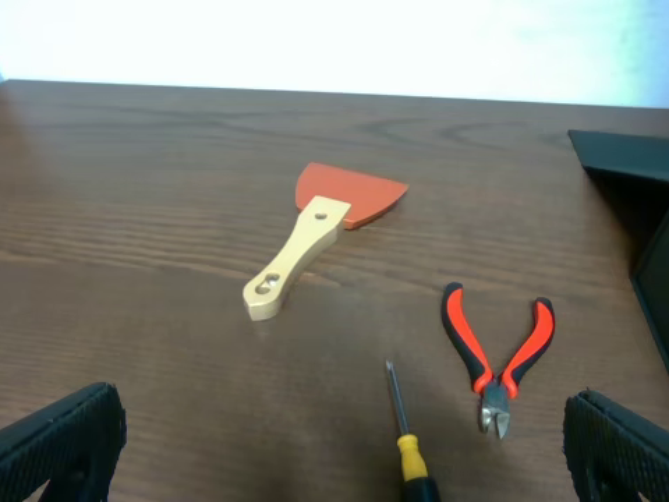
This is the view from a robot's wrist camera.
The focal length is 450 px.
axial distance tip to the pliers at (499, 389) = 12.3 centimetres
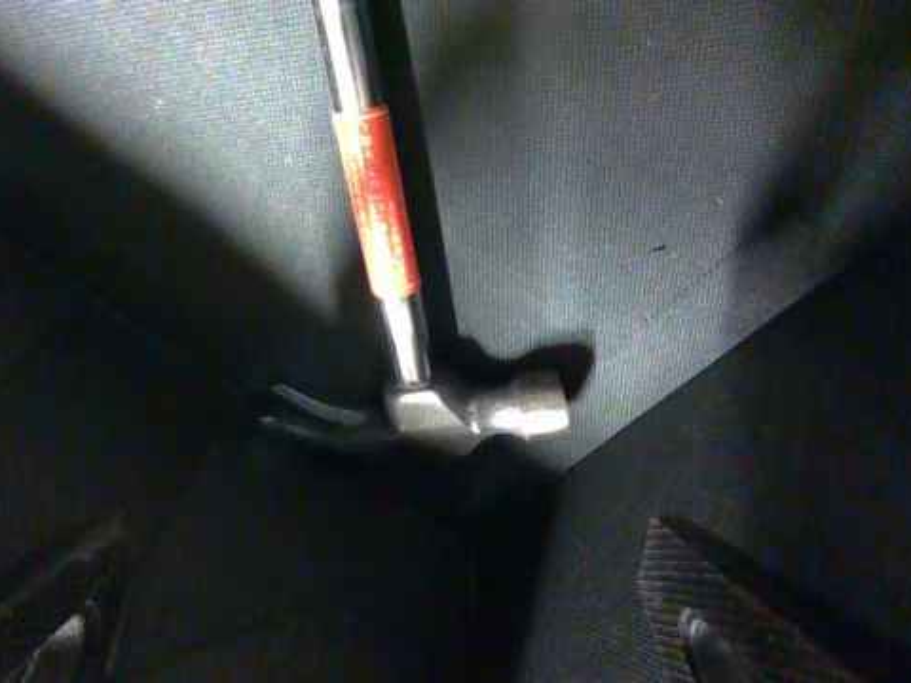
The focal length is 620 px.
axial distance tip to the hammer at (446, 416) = 4.8 centimetres
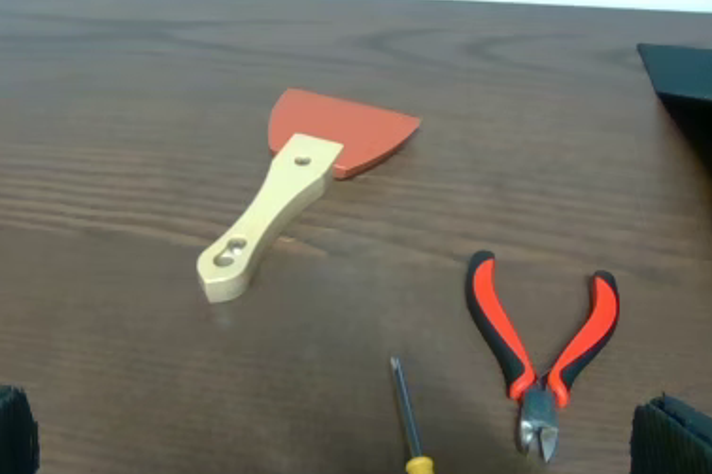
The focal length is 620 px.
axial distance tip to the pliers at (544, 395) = 12.3 centimetres
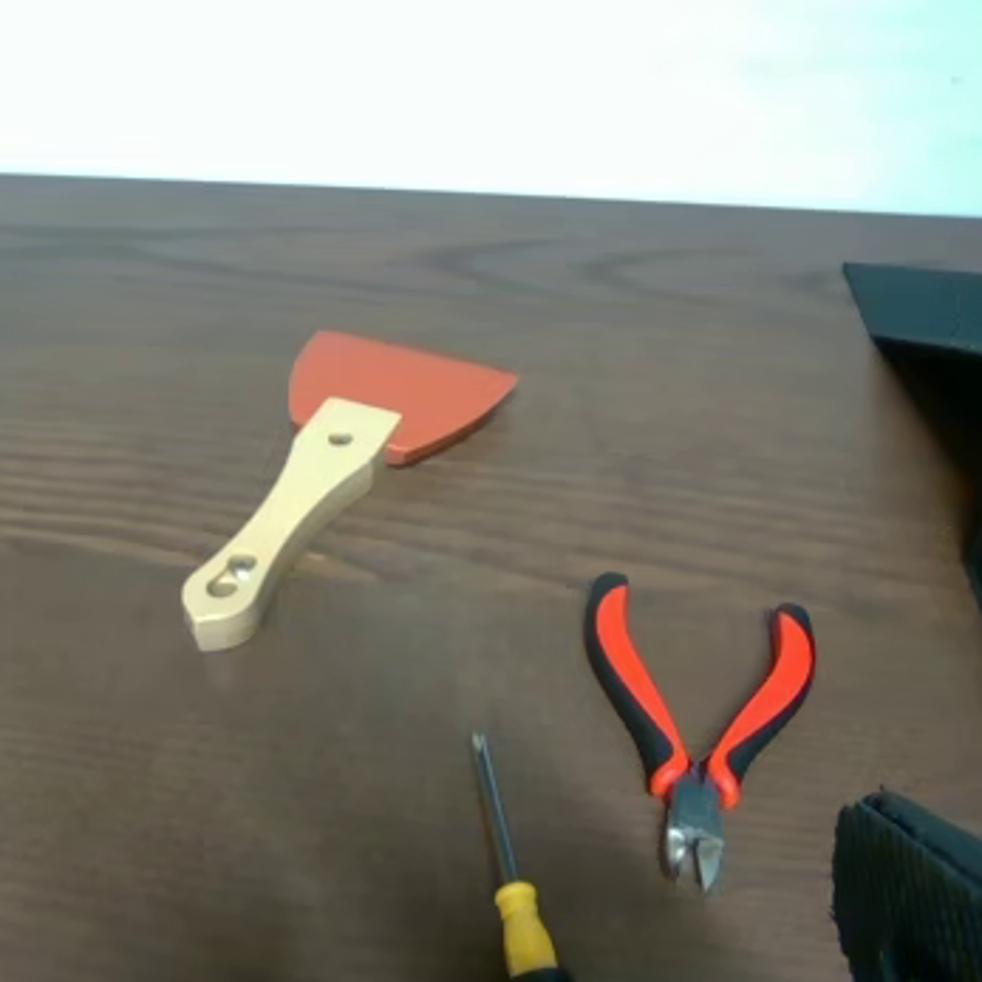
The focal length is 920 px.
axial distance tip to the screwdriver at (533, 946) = 8.0 centimetres
